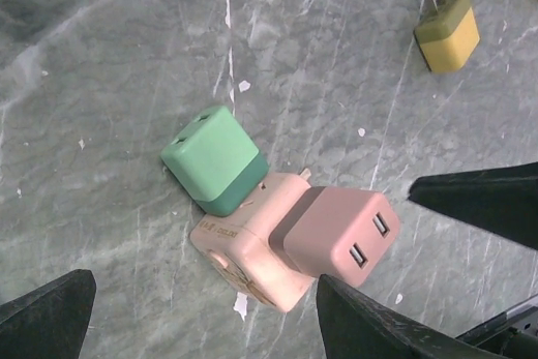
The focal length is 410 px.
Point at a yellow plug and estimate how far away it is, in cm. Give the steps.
Position in the image: (447, 32)
Endpoints: (415, 36), (475, 20)
Apparent size = sqrt((475 - 415)**2 + (36 - 20)**2) = 62 px
True size ~ 4.8 cm
Depth = focal length * true size / apparent size = 410 * 4.8 / 62 = 31.7 cm
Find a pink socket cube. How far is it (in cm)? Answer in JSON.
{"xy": [234, 240], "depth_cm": 20.2}
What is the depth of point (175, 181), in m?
0.23
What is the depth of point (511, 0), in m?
0.39
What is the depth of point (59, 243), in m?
0.21
